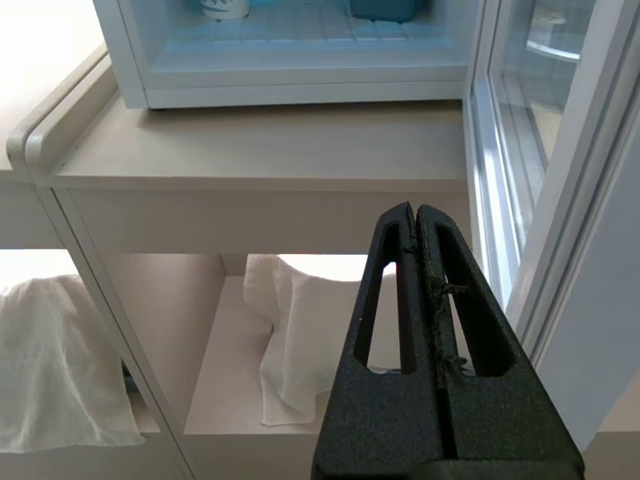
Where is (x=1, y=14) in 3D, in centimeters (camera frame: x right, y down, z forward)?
(-46.5, -33.1, 79.9)

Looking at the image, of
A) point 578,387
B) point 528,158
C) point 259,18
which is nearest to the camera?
point 578,387

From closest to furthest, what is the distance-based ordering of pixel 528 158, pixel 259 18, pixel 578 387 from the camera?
pixel 578 387 < pixel 528 158 < pixel 259 18

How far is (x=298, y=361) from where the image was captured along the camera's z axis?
2.563 ft

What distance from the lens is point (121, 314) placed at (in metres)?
0.621

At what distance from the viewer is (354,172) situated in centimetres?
45.7

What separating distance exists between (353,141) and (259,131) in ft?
0.304

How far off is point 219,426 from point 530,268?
0.733m

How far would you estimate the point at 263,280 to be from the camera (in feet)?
2.658

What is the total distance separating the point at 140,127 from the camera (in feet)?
1.720

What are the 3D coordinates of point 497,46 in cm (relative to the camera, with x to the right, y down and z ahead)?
(15.0, -16.4, 41.8)

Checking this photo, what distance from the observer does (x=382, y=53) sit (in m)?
0.523

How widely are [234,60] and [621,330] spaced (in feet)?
1.450

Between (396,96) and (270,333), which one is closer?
(396,96)

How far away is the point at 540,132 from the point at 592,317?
0.696 ft

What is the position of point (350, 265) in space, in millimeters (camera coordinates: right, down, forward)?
(44, 36, 719)

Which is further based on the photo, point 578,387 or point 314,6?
point 314,6

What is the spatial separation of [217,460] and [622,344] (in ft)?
2.666

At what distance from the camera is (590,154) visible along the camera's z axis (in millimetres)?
144

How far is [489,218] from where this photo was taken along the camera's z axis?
0.318 metres

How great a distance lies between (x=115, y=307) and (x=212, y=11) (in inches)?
14.00

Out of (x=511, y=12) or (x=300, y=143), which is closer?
(x=511, y=12)

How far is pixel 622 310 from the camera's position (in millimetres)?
171
